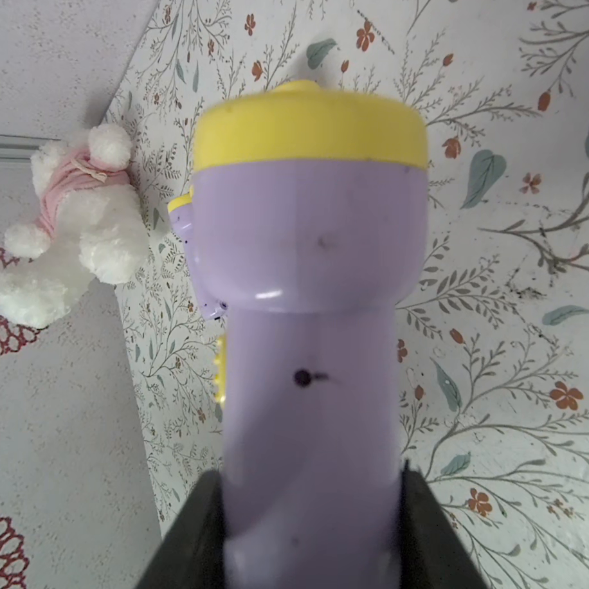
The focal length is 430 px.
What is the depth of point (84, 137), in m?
0.61
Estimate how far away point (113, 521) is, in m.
0.71
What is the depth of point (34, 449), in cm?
66.9
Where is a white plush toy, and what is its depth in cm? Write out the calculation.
Position in the image: (87, 238)
Opposite edges: (48, 324), (117, 125)
Apparent size = √((117 - 48)² + (324 - 125)²) = 211 px
Actual size ≈ 25.2 cm
Depth = focal length × actual size / apparent size = 430 × 25.2 / 211 = 51.4 cm
